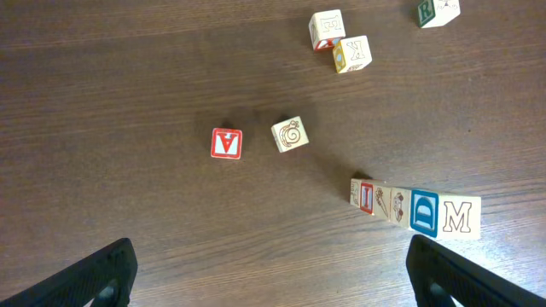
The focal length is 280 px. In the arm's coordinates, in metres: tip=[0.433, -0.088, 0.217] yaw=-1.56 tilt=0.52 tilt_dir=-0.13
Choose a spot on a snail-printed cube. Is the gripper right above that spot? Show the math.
Snail-printed cube: at (288, 130)
Going straight down, the gripper lands at: (256, 195)
Error right in the picture: about 0.033 m
Error up in the picture: about 0.070 m
Picture right, in the arm's axes = (cos(yaw), sin(yaw)) = (cos(-1.56), sin(-1.56)) = (0.011, -1.000)
Picture up, in the arm's axes = (-sin(yaw), cos(yaw)) = (1.000, 0.011)
Move = error right * picture right + error up * picture up = 0.033 * (0.011, -1.000) + 0.070 * (1.000, 0.011) = (0.070, -0.032) m
New position = tip + move = (0.433, -0.088) + (0.070, -0.032) = (0.503, -0.120) m
Length of the move = sqrt(0.070^2 + (-0.032)^2) = 0.077 m
Lined up (within 0.02 m)? 0.077 >= 0.02, so no
